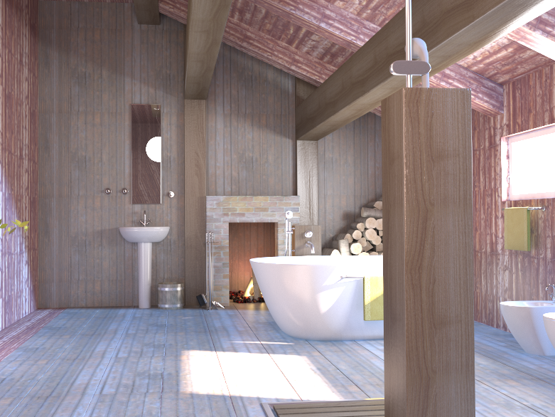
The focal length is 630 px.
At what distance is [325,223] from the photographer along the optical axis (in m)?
7.85

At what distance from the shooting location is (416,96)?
230 cm

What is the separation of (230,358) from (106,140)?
381 cm

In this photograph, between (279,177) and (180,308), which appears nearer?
(180,308)

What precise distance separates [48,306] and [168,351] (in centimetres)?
310

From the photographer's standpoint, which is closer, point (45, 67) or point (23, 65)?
point (23, 65)

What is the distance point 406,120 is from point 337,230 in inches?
221

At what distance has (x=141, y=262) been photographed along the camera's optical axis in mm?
7223

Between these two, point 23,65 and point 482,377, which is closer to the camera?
point 482,377

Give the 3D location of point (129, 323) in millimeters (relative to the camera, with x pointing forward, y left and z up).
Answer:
(6143, 1456, -1131)

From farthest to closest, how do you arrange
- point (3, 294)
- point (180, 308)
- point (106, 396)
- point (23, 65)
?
point (180, 308) → point (23, 65) → point (3, 294) → point (106, 396)

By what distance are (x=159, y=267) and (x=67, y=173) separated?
1.56 m

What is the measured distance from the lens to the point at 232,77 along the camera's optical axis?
7692 millimetres

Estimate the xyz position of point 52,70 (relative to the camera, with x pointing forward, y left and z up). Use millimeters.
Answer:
(7349, 2662, 1631)

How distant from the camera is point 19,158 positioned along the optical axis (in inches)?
254

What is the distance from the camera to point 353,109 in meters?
5.60

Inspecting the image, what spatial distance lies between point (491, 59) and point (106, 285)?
15.8 ft

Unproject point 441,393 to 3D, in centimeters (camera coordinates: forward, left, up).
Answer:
(229, -59, -66)

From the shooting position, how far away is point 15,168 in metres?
6.29

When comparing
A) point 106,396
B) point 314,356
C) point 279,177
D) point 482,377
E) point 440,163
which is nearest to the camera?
point 440,163

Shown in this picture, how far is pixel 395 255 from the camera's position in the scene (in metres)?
2.39

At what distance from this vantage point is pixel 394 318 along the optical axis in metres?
2.41

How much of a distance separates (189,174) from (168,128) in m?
0.62
